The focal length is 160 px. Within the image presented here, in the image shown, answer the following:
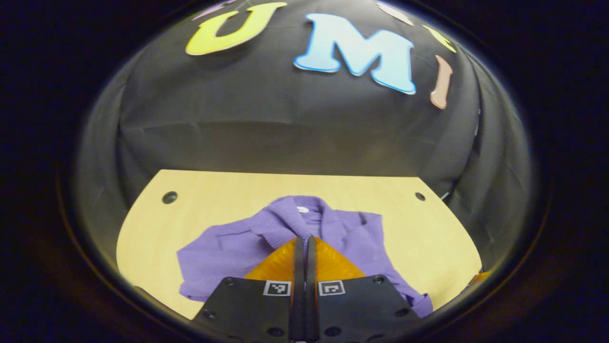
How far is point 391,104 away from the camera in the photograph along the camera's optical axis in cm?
39.0

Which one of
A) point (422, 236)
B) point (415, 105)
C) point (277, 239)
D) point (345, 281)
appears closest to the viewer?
point (345, 281)

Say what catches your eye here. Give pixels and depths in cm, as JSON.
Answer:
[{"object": "purple collared garment", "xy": [228, 249], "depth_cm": 21.5}, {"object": "light wooden table", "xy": [200, 191], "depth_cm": 35.3}]

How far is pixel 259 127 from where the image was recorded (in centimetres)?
39.0

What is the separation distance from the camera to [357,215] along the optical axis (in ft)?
1.088

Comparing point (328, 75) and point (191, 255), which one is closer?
point (191, 255)

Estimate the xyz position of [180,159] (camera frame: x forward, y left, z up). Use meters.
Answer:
(0.424, 0.462, 0.066)

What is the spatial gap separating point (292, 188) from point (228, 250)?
0.263 meters

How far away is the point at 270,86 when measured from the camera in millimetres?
325

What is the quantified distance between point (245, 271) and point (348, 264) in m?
0.180

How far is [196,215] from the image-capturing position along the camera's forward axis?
28.5 centimetres

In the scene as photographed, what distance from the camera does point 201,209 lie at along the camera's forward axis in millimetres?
302

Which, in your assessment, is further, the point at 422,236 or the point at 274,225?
the point at 422,236

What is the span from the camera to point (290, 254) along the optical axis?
10.2 cm

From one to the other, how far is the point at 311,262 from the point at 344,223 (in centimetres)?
23.4

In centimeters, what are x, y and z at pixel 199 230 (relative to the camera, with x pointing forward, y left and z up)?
(25.2, 22.7, -13.6)

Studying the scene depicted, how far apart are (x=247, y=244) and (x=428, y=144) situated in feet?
2.561

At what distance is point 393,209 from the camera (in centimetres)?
40.9
